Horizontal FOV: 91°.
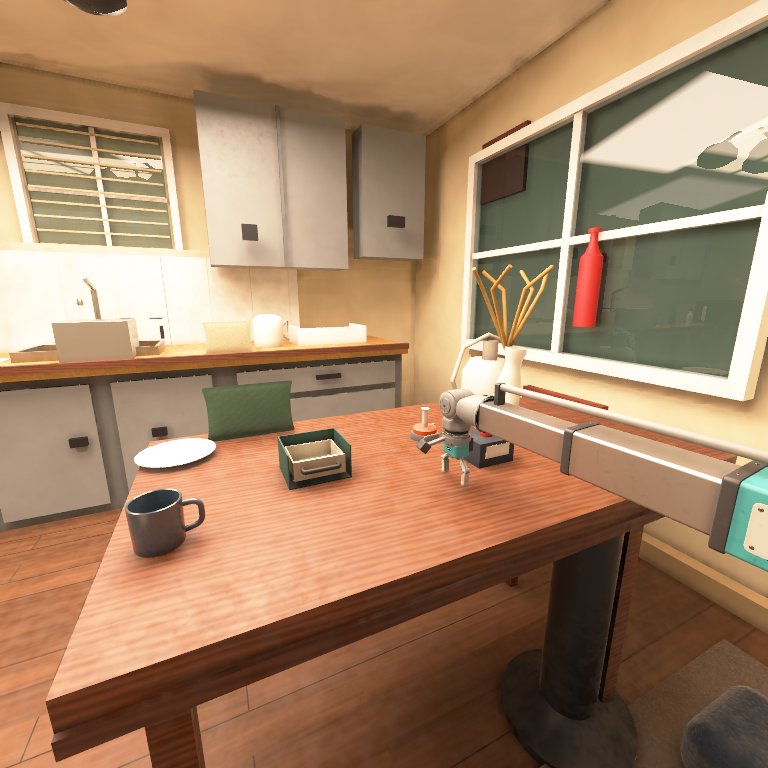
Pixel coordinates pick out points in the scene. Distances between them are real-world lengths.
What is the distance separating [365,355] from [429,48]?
73.98 inches

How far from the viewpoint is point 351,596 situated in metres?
0.583

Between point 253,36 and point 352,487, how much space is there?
2575 millimetres

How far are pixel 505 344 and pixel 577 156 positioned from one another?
1.385m

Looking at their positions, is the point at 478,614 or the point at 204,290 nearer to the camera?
the point at 478,614

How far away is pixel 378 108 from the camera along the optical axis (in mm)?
2879

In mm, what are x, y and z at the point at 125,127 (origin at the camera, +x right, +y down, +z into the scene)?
(-1788, -1774, 2575)

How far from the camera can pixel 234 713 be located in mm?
1172

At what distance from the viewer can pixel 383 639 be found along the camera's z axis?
142.4 cm

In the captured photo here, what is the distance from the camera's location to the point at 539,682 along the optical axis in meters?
1.177

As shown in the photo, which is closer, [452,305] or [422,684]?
[422,684]

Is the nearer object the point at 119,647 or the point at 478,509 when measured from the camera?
the point at 119,647

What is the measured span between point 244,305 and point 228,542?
2585 mm

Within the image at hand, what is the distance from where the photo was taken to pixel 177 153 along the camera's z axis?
108.92 inches

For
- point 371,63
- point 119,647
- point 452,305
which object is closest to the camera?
point 119,647

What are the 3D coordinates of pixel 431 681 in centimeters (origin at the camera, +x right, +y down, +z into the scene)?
(16.2, 101.3, 126.8)

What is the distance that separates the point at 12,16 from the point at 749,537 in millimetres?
3474

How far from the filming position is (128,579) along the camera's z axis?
0.616 meters

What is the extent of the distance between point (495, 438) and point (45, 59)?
343.5 cm

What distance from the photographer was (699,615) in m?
1.528

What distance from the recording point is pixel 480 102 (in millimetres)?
2715

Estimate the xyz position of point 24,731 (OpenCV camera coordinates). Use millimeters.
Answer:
(-1085, 1049, 1124)

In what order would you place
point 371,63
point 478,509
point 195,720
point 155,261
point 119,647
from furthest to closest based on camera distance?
point 155,261, point 371,63, point 478,509, point 195,720, point 119,647
